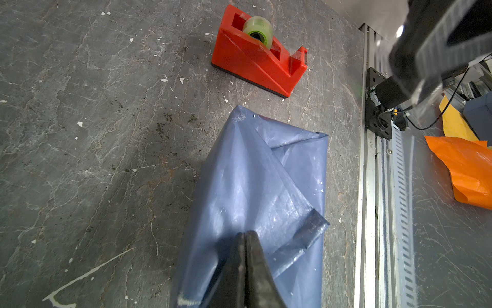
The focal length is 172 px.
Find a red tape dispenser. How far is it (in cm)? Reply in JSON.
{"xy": [255, 60], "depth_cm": 26.9}
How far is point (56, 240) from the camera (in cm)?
15.8
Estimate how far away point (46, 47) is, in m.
0.208
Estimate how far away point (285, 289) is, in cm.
8.3
